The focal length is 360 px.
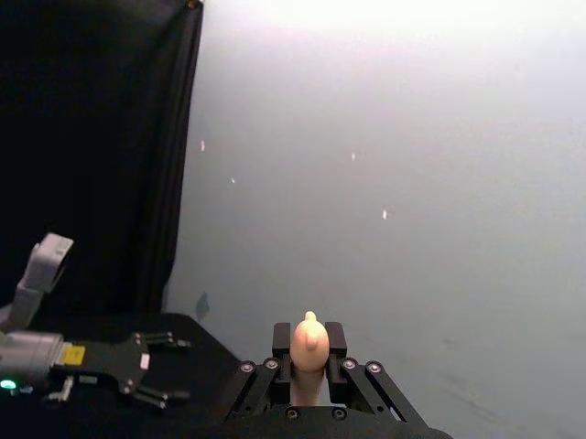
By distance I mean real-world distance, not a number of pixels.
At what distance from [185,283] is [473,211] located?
2.563ft

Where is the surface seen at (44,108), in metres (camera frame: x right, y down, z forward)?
(-0.612, -0.277, 0.887)

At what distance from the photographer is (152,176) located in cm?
104.4

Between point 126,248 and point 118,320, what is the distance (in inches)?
9.76

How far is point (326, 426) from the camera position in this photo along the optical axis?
0.096 m

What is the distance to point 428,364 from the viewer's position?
0.461m

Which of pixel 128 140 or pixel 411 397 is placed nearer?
pixel 411 397

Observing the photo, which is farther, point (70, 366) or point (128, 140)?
point (128, 140)

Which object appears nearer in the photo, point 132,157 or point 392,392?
point 392,392

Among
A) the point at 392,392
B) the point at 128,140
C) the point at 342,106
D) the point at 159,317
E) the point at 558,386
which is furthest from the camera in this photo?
the point at 128,140

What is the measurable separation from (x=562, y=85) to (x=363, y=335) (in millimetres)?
395

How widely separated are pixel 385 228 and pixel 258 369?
423mm

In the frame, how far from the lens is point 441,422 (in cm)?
44.2

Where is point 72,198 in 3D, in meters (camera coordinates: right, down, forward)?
(-0.578, -0.055, 0.949)

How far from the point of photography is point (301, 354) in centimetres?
14.1

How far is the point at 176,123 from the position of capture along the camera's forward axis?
103.8 cm

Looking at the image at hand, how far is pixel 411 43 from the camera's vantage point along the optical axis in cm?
51.7

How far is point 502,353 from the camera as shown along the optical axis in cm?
39.9

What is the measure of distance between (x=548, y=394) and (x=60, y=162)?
1.072 metres

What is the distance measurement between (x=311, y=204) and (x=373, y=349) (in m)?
0.263

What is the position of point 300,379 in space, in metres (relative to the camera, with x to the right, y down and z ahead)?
(0.004, 0.065, 0.146)

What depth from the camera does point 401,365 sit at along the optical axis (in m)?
0.489

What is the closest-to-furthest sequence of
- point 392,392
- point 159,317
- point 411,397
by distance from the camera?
point 392,392 → point 411,397 → point 159,317
